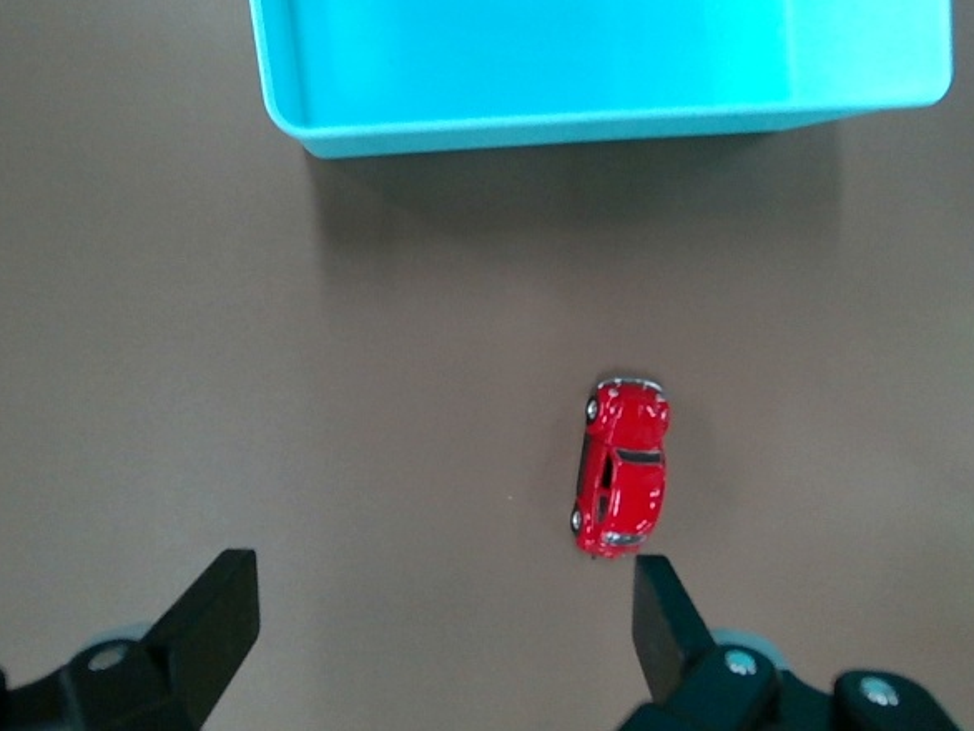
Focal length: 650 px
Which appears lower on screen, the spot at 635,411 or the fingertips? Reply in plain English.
In the photo, the fingertips appear lower than the spot at 635,411.

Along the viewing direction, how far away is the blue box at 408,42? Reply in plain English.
Relative to the camera, the blue box at 408,42 sits at a depth of 32 cm.

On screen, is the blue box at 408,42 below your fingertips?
No.

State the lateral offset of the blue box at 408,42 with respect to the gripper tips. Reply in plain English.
The sideways correction needed to align the end effector with the blue box at 408,42 is 3 cm to the left.

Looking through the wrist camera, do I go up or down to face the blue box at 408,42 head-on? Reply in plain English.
In the gripper's camera frame, the direction toward the blue box at 408,42 is up.

